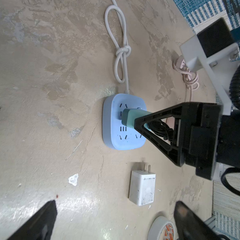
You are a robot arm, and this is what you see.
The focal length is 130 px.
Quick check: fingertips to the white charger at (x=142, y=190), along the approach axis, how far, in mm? That'd be 118 millimeters.
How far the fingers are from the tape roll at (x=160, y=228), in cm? roughly 32.5 centimeters
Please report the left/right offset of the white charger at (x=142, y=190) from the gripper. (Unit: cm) I'd say 5.7 centimeters right.
